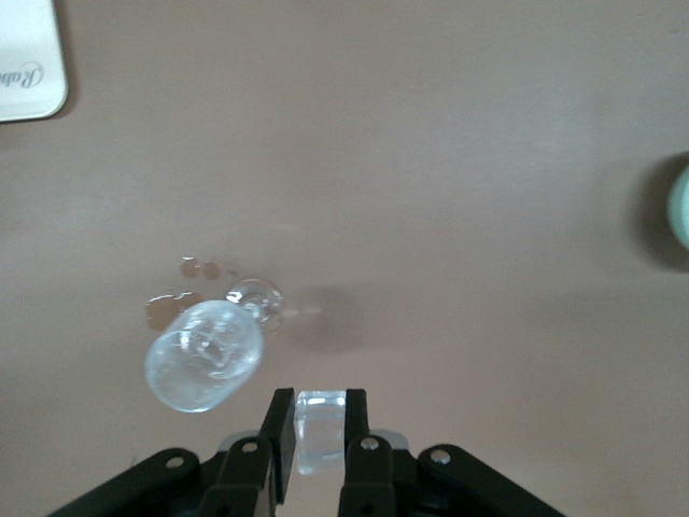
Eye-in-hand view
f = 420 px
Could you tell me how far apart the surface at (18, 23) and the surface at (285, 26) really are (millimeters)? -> 293 millimeters
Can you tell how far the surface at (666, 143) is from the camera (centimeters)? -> 45.4 centimeters
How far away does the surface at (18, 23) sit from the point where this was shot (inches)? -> 17.9 inches
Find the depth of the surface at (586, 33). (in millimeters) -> 443 millimeters
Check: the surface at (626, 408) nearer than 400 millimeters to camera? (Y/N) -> N
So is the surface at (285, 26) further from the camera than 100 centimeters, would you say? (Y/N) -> N
